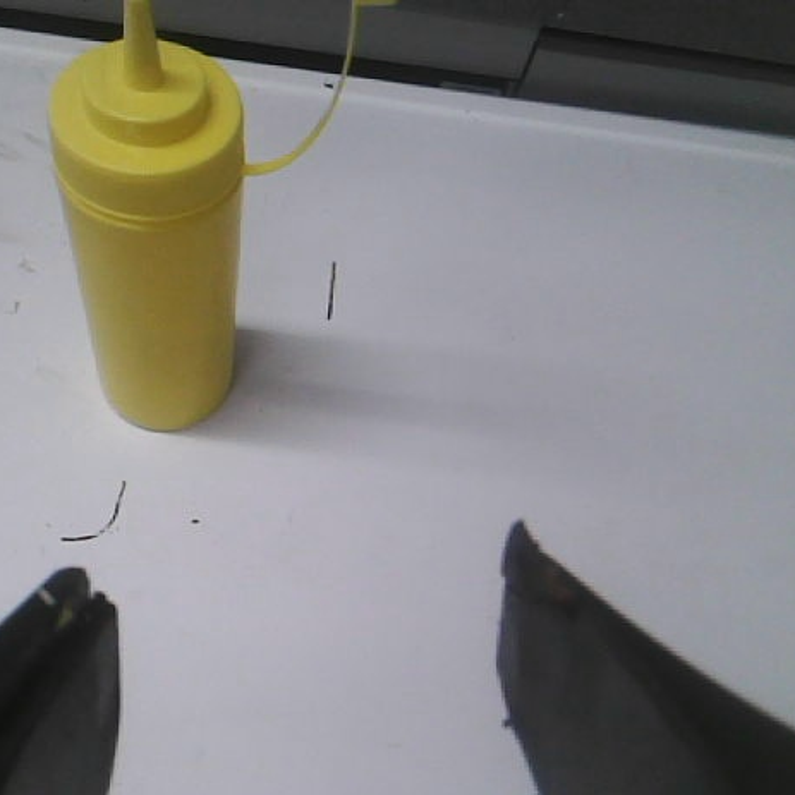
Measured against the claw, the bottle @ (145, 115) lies left.
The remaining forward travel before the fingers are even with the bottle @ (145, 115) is 0.16 m.
